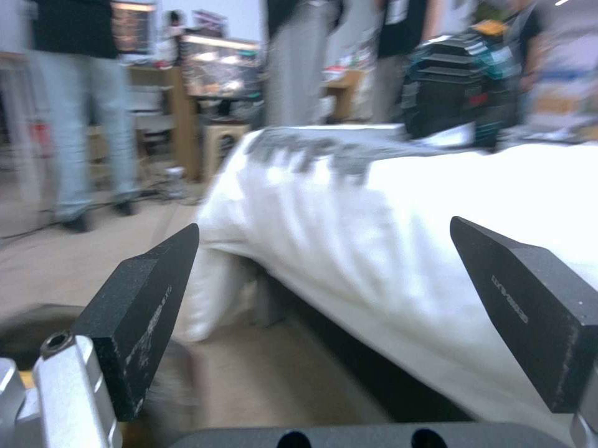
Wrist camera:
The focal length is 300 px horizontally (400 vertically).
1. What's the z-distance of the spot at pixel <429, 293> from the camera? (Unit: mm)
361 millimeters.
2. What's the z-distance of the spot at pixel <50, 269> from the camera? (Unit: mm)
1314 millimeters.
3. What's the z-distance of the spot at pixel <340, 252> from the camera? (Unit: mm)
500 millimeters.
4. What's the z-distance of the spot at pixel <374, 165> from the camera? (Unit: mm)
479 millimeters.
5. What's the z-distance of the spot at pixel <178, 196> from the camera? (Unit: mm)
2219 millimeters.
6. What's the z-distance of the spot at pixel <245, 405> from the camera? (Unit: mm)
826 millimeters.
